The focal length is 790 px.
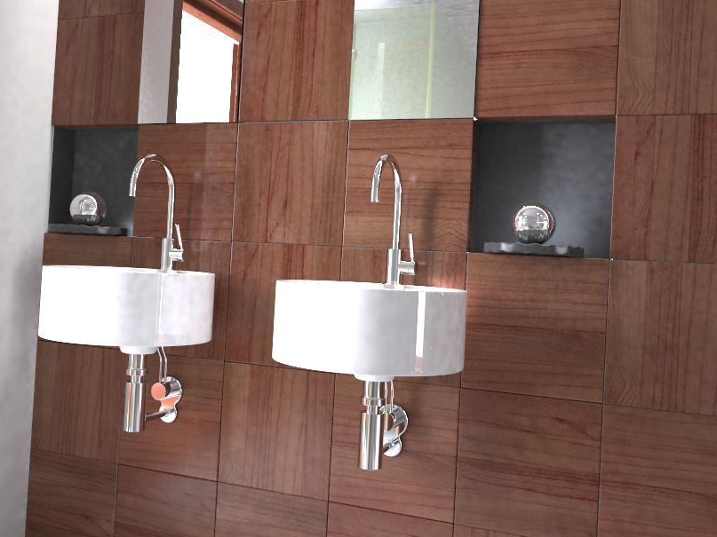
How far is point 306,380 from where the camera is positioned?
2001mm

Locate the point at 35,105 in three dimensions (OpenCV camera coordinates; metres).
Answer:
(-0.93, -0.47, 2.23)

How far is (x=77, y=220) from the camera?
7.20 ft

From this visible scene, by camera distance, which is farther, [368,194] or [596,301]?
[368,194]

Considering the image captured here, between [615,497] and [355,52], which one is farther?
[355,52]

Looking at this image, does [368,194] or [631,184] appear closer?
[631,184]

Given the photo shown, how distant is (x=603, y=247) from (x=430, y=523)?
0.77 meters

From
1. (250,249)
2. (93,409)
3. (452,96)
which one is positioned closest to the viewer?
(452,96)

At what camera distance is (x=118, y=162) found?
7.70 ft

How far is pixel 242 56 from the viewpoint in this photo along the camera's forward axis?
81.7 inches

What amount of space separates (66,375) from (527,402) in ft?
4.28

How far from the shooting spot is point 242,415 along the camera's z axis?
206 cm

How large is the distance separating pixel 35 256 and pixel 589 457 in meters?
1.60

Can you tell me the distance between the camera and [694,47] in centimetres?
170

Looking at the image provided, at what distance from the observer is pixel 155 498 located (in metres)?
2.15

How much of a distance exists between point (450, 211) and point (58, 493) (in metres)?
1.39

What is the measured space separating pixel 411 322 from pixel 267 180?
2.29 ft

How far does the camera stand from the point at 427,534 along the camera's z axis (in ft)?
6.21

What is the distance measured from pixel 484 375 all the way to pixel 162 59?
1217mm

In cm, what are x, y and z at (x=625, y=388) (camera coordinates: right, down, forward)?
(58, 26, 174)

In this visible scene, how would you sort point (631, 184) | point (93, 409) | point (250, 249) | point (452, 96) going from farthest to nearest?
1. point (93, 409)
2. point (250, 249)
3. point (452, 96)
4. point (631, 184)

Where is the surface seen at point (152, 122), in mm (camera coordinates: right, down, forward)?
(-575, -406, 2164)

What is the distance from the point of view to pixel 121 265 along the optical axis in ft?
7.22
